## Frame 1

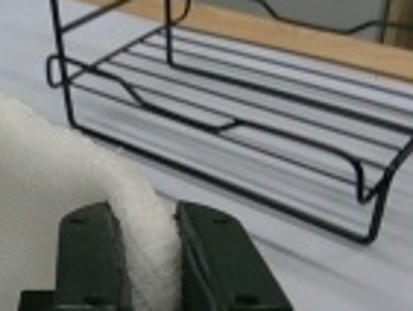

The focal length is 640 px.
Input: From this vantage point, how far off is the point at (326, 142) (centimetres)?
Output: 39.2
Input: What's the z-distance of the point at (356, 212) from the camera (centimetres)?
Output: 33.8
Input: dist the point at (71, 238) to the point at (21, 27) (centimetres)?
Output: 49.5
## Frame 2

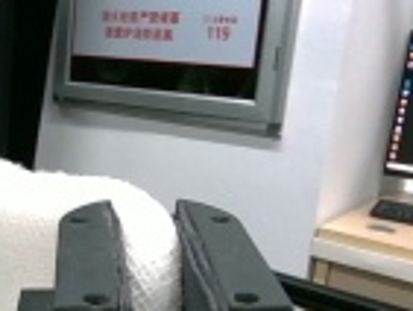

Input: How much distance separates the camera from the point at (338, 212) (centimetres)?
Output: 149.0
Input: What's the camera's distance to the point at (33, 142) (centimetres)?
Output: 143.4
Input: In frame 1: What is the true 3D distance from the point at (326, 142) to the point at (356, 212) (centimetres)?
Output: 6.6
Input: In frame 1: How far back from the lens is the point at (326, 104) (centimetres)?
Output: 43.0
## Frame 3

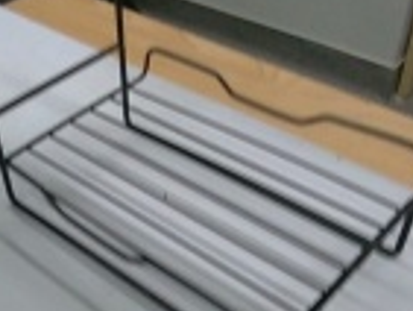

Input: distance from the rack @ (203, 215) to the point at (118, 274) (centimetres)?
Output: 6.7
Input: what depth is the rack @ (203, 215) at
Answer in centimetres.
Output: 38.1
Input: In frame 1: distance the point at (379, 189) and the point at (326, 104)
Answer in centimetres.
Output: 14.0
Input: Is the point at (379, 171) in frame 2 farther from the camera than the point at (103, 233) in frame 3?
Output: Yes
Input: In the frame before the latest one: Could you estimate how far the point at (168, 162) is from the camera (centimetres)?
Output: 153.8
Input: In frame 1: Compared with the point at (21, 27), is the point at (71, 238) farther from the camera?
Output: No
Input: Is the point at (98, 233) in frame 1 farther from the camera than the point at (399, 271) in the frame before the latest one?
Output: No
